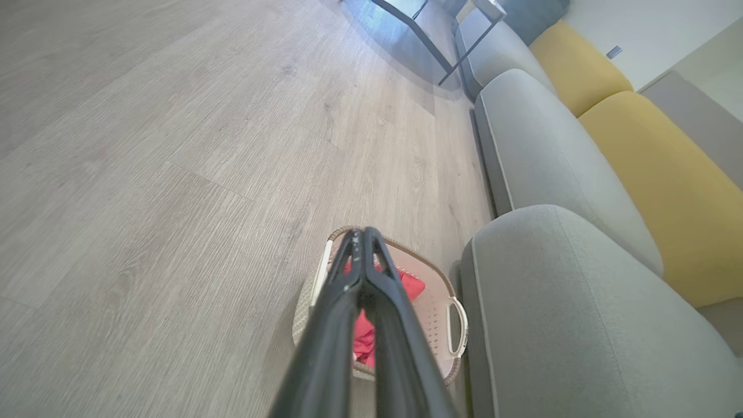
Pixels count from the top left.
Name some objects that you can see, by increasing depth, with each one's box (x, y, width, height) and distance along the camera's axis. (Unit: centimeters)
1. gray sofa: [460, 205, 283, 213], 50.1 cm
2. pink laundry basket: [292, 226, 176, 161], 58.7 cm
3. yellow cushion: [529, 20, 104, 97], 187.4 cm

